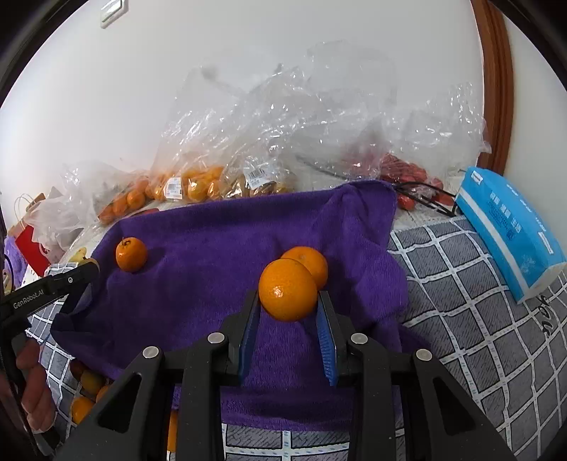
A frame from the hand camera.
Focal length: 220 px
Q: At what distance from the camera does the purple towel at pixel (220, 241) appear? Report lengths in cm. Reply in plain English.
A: Depth: 23.7 cm.
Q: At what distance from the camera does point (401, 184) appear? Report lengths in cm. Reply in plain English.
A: Depth: 24.5 cm.
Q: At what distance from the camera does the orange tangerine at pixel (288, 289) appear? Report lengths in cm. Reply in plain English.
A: Depth: 10.5 cm.
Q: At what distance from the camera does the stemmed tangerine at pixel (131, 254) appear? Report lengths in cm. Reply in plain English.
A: Depth: 20.1 cm.
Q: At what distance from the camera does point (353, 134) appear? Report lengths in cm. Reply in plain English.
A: Depth: 21.9 cm.
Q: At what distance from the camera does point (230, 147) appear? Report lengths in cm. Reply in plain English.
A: Depth: 31.3 cm.
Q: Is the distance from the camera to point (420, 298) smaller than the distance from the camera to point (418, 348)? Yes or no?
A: no
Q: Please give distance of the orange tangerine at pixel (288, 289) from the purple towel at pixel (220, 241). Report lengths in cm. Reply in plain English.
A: roughly 15.4 cm
